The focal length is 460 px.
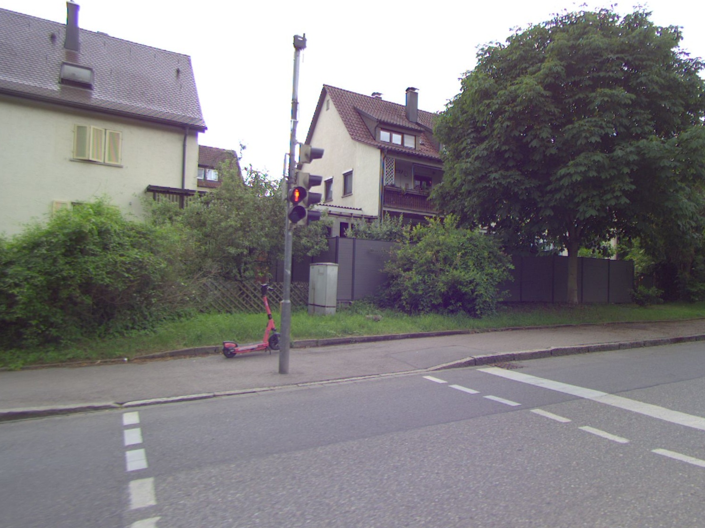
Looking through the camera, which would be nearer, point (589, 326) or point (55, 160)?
point (589, 326)

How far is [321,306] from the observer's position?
12081 millimetres

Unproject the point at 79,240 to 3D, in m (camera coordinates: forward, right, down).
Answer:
(7.68, -4.48, -0.37)

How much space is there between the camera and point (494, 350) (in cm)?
858

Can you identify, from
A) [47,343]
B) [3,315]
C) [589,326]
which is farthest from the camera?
[589,326]

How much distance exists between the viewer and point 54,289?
7.81 meters

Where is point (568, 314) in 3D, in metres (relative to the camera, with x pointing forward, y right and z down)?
(14.30, 6.75, 1.52)

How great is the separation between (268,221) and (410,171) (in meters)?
13.5

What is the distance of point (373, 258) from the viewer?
47.9ft

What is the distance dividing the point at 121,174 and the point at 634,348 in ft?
60.5

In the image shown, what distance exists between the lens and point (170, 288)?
10.1m

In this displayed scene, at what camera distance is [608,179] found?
12682 mm

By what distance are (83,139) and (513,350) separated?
56.9ft

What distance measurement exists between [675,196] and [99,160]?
65.4 ft

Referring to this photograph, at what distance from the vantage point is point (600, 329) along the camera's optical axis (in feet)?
38.3

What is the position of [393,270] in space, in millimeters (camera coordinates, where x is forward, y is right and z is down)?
(13369, 1193, 186)

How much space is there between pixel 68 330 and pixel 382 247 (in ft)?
28.9

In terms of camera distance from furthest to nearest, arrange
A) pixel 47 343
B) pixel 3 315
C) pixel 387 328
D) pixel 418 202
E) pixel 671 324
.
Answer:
pixel 418 202 > pixel 671 324 > pixel 387 328 > pixel 47 343 > pixel 3 315

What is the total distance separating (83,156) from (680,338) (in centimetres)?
2047

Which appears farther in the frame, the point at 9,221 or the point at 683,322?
the point at 9,221

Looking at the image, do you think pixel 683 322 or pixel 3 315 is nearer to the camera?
pixel 3 315

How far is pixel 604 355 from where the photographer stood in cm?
878

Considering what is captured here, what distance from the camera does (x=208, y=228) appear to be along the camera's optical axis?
1313 centimetres
